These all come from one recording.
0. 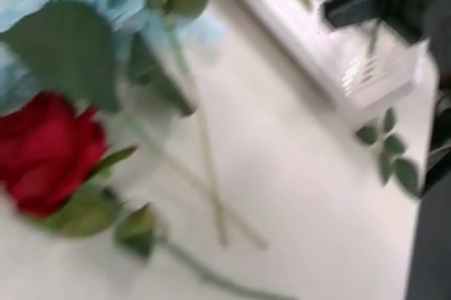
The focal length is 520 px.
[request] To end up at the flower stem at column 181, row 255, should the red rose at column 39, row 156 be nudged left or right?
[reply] right
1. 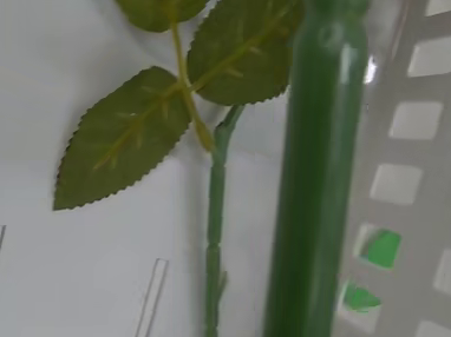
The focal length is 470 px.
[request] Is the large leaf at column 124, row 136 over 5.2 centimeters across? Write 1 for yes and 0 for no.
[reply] 0
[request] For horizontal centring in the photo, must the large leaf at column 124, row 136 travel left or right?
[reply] right
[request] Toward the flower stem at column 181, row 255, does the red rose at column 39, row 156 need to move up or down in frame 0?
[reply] down
